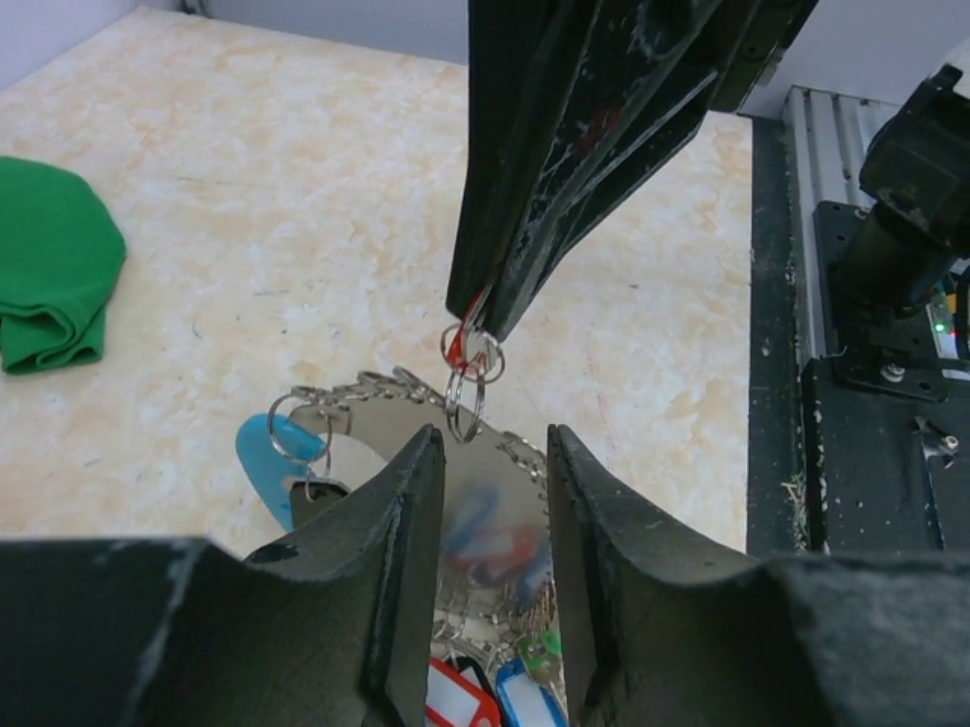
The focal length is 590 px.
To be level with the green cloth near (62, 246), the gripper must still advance 0.235 meters.
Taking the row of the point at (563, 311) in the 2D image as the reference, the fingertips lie below it.
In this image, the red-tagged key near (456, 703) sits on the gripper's left.
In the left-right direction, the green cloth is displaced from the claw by 0.297 meters to the left.
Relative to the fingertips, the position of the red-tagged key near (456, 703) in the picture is lower.
